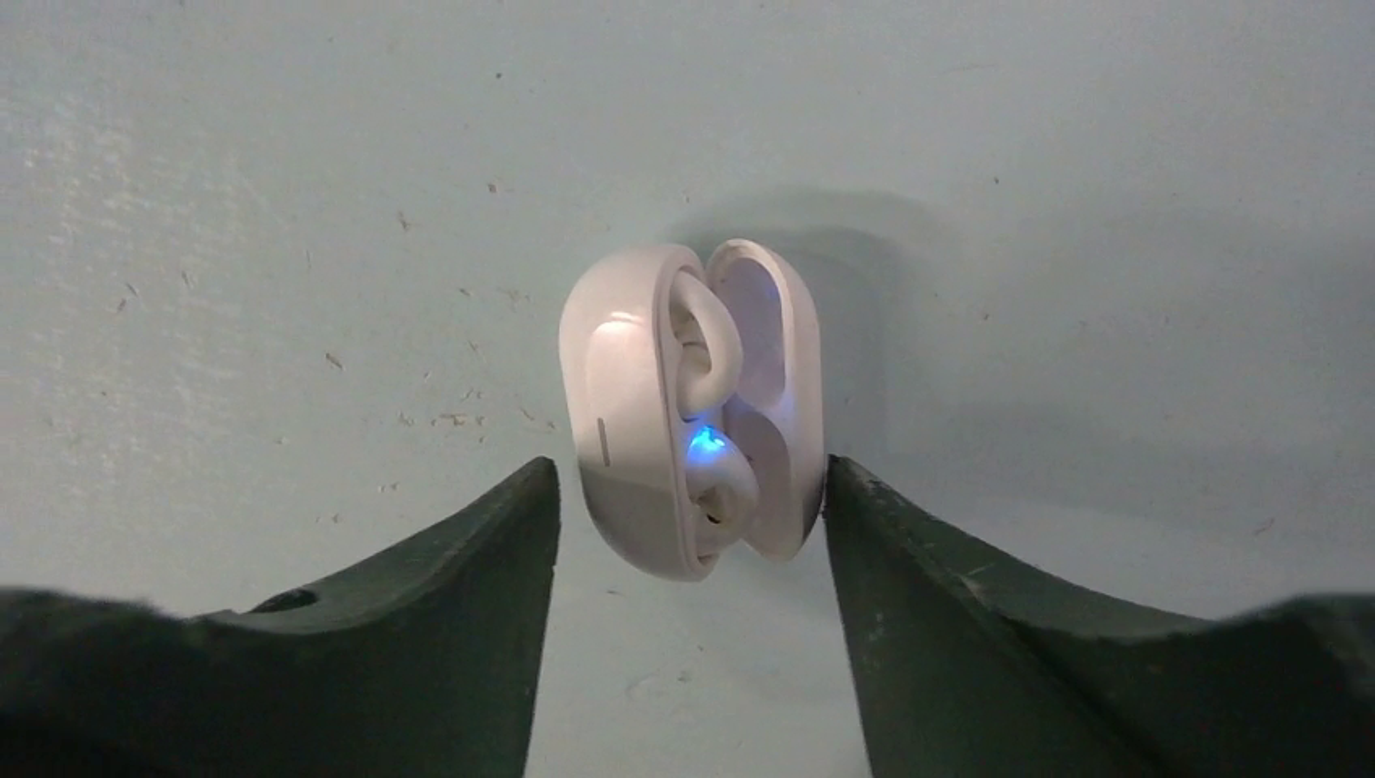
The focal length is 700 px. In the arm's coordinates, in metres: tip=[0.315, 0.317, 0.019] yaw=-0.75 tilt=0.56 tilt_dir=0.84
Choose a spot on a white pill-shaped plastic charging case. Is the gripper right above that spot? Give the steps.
White pill-shaped plastic charging case: pixel (689, 352)
Where the gripper would land: (691, 471)
Gap right in the picture ≈ 0.000 m
Gap up in the picture ≈ 0.031 m
Picture right, in the arm's axes = (cos(yaw), sin(yaw)) = (cos(-0.75), sin(-0.75)) = (0.732, -0.682)
Picture up, in the arm's axes = (-sin(yaw), cos(yaw)) = (0.682, 0.732)
Move = gap right · picture right + gap up · picture up = 0.000 · (0.732, -0.682) + 0.031 · (0.682, 0.732) = (0.021, 0.023) m
Goal = tip + move = (0.315, 0.317) + (0.021, 0.023) = (0.336, 0.340) m
Length of the move = √(0.021² + 0.023²) = 0.031 m
Lined up (within 0.02 m)? 0.031 ≥ 0.02, so no
